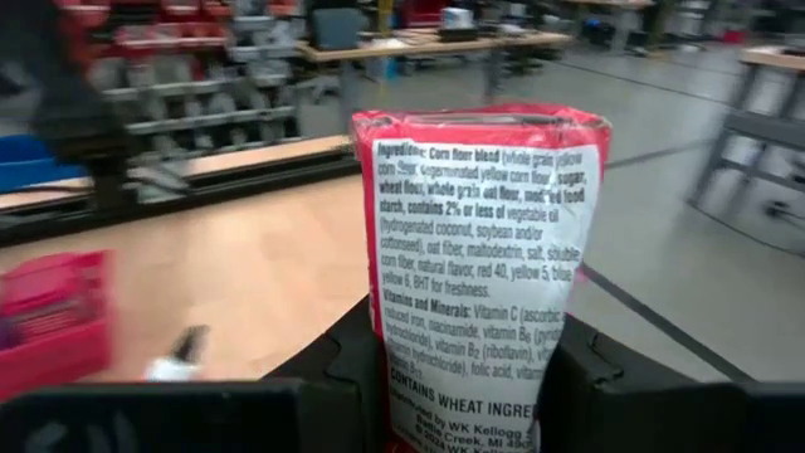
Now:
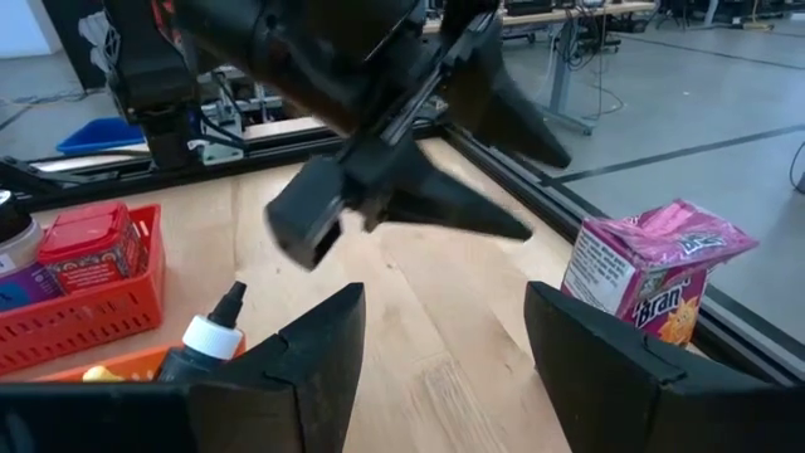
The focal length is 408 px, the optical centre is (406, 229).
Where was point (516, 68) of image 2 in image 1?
[450, 88]
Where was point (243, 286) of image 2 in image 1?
[193, 330]
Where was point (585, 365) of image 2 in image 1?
on the gripper
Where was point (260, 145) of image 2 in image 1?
[200, 182]
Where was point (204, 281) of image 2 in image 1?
[153, 318]
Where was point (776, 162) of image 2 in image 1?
[671, 178]
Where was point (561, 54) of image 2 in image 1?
[490, 75]
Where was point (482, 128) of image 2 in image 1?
moved
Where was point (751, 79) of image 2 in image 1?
[652, 104]
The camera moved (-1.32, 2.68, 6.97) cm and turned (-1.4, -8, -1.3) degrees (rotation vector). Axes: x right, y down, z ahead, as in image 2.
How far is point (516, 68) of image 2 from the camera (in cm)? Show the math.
Match in image 1: (450, 88)
Lens distortion: small
With the camera's turn undone = (450, 88) rotated by (1.4, 8, 1.3) degrees = (513, 75)
Disparity in y = 75 - 68 = 7 px, too small to triangulate
Depth by eye ≈ 396.5 cm
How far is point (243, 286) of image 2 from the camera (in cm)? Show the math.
Match in image 1: (193, 330)
Lens distortion: small
With the camera's turn undone = (193, 330) rotated by (1.4, 8, 1.3) degrees = (260, 310)
Disparity in y = 310 - 286 = 24 px
Pixels from centre = 310 - 229 = 81 px
Depth = (focal length * move down - pixels from centre * move ahead) / disparity = (408 * 2.68 - 81 * 6.97) / 24 = (1093.44 - 564.57) / 24 = 528.87 / 24 = 22.0 cm
